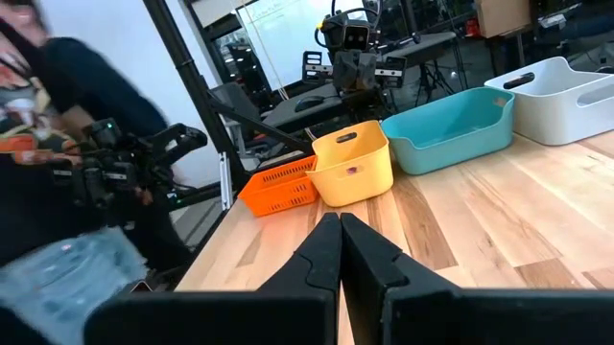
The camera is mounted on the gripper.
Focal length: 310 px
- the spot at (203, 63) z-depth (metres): 3.476
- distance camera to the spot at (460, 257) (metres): 0.327
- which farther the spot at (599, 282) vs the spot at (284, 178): spot at (284, 178)
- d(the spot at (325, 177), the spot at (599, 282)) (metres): 0.333
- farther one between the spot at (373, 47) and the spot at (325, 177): spot at (373, 47)
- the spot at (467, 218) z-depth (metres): 0.378
